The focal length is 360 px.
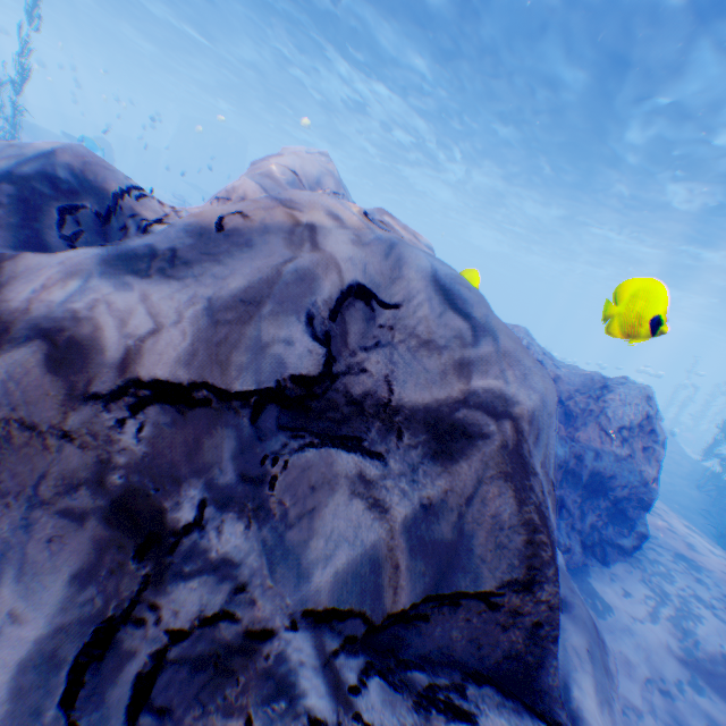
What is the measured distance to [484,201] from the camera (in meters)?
34.4

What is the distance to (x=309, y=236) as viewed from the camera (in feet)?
6.70

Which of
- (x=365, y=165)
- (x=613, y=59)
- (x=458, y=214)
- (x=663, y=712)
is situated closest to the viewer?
(x=663, y=712)

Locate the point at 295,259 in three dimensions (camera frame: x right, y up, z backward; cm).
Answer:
(-36, 55, -192)

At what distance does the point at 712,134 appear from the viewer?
44.3 ft

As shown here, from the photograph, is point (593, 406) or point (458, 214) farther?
point (458, 214)

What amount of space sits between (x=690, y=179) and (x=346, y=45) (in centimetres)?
1761

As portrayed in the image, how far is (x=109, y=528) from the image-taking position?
1.30 meters

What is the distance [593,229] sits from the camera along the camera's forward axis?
29516 mm

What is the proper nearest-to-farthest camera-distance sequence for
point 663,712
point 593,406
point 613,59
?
point 663,712 → point 593,406 → point 613,59

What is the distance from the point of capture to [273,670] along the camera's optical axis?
1315 millimetres

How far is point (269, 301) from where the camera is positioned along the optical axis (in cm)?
179

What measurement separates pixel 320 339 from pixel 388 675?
1.53m

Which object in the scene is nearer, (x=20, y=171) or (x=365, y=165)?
(x=20, y=171)

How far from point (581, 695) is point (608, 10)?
619 inches

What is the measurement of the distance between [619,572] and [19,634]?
796 cm

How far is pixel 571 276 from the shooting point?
54.4 meters

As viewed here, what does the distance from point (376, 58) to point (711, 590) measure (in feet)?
75.2

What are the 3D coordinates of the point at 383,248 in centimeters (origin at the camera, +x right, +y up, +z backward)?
(12, 67, -214)

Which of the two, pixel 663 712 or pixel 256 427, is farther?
pixel 663 712

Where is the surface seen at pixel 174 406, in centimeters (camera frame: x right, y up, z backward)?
(-81, -19, -156)

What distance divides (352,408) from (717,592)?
8.75 meters

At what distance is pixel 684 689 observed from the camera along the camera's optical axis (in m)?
4.97
